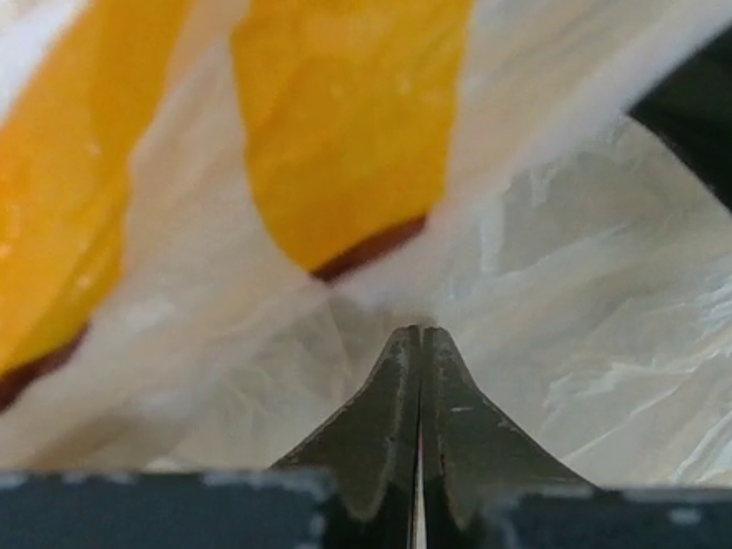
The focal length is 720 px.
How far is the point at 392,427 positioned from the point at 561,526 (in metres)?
0.06

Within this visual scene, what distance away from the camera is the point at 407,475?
0.08m

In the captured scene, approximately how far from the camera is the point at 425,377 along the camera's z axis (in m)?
0.12

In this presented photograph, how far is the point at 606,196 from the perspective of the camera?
0.16m

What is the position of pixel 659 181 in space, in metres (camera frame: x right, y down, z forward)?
(0.067, -0.021, 0.159)

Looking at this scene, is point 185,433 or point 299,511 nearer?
point 299,511

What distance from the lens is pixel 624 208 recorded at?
0.518 feet

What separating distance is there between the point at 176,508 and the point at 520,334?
13.4 cm

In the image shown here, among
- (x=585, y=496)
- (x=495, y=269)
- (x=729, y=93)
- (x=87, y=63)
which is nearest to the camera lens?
(x=585, y=496)

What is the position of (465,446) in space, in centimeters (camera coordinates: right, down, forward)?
(1.2, 2.1, 8.6)

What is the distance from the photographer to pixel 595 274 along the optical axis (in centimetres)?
16.1

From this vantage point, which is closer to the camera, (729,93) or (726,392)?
(729,93)

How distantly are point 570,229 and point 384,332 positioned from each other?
47mm

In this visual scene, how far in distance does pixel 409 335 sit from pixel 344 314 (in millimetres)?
16

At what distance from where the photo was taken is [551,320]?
0.534ft

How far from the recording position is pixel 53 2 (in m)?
0.12

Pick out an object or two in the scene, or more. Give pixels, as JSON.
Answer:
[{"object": "plastic bag", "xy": [214, 106]}]

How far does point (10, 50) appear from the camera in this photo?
4.93 inches
